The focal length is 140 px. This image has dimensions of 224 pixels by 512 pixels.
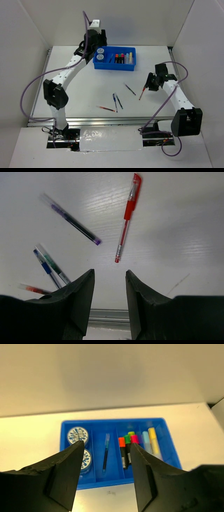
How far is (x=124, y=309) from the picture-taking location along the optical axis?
320mm

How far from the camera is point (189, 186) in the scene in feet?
0.60

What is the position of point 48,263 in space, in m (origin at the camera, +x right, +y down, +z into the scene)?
(-0.159, 0.021, 0.326)

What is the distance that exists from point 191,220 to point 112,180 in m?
0.13

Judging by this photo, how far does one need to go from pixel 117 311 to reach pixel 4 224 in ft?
1.09

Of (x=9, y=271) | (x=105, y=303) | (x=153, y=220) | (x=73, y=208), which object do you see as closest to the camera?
(x=153, y=220)

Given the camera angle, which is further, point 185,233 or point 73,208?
point 73,208

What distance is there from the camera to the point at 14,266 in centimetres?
37.1

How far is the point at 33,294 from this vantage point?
40.2cm

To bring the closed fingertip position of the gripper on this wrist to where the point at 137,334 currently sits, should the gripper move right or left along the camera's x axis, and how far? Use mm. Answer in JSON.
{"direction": "right", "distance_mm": 18}

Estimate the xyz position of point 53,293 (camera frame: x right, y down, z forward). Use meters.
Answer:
(-0.038, 0.024, 0.084)

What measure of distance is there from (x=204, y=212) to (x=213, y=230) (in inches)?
1.24

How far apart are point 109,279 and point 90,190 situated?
17.2 centimetres

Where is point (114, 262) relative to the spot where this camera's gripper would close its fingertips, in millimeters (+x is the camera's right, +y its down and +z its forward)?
(6, -5, 121)

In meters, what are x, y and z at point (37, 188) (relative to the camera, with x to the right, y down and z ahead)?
(-0.144, -0.122, 0.251)

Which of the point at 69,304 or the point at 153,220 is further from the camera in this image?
the point at 153,220

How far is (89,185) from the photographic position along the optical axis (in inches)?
8.72

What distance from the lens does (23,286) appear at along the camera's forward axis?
0.40 m

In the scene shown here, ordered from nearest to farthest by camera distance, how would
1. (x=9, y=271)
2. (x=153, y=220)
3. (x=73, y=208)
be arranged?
1. (x=153, y=220)
2. (x=73, y=208)
3. (x=9, y=271)

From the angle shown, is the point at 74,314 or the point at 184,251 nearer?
the point at 74,314

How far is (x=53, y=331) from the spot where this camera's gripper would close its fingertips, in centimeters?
9.3

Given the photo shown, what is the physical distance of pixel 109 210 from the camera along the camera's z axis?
9.02 inches

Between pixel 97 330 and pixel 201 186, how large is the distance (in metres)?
0.39

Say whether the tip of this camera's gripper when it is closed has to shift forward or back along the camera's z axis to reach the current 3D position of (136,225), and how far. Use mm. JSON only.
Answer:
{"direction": "forward", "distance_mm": 77}

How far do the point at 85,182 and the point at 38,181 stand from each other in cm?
9.4

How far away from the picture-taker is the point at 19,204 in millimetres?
277

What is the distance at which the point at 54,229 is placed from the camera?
0.28 metres
